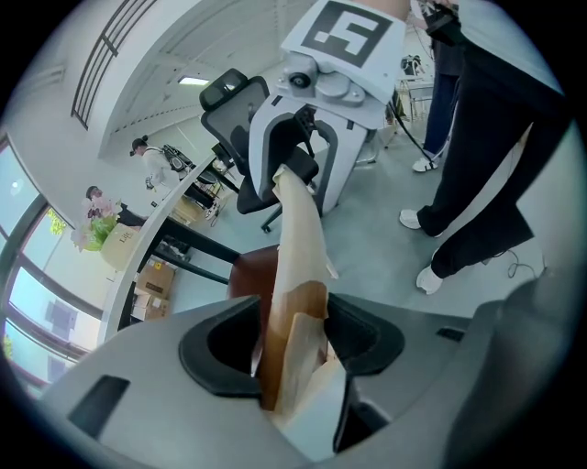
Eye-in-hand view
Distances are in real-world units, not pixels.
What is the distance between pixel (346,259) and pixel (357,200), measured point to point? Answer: about 44.9 centimetres
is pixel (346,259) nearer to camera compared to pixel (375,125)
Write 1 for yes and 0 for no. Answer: 0
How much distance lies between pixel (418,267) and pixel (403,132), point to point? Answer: about 156.9 centimetres
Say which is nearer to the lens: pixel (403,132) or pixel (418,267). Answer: pixel (418,267)
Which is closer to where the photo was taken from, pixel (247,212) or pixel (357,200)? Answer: pixel (247,212)
